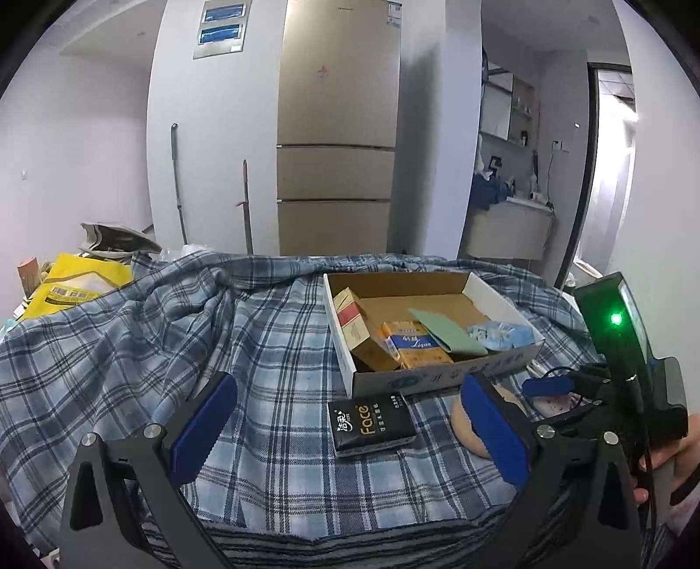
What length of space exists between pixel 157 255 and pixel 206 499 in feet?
1.45

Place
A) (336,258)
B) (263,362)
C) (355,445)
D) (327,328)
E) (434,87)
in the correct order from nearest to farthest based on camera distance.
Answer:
(355,445) → (263,362) → (327,328) → (336,258) → (434,87)

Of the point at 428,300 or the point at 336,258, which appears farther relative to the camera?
the point at 336,258

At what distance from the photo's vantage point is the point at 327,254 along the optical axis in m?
1.28

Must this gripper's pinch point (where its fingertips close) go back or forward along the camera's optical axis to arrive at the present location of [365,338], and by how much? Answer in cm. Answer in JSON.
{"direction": "forward", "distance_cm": 9.6}

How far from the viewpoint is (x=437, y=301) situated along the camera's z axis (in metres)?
0.40

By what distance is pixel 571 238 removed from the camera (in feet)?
4.85

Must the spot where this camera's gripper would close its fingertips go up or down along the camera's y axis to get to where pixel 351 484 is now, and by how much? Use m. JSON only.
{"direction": "down", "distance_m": 0.104}

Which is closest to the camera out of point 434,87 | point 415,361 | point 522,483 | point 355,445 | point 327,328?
point 522,483

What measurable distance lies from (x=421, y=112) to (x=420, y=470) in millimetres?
1636

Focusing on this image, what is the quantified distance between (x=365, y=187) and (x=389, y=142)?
246 mm

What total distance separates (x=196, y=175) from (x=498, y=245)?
6.431 ft

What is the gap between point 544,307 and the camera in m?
0.36

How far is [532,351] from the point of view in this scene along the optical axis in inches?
10.15

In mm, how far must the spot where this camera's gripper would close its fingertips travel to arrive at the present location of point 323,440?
108

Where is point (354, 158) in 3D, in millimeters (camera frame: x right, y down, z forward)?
(22, -601, 1070)

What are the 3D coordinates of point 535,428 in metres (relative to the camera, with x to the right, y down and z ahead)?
(0.059, 0.042, 0.062)

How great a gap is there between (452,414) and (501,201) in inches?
58.60

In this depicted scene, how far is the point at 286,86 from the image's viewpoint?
84.7 centimetres

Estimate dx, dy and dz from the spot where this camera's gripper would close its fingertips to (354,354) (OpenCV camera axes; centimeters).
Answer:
(0.5, 1.7, 10.3)

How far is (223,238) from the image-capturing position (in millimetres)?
1597

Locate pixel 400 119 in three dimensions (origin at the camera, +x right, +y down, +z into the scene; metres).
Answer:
(0.318, -1.107, 1.407)

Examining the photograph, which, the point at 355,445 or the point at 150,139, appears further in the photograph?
the point at 150,139

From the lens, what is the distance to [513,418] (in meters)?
0.07

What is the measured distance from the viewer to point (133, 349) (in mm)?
220

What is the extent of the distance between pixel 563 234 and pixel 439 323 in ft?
6.63

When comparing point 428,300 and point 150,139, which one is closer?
point 428,300
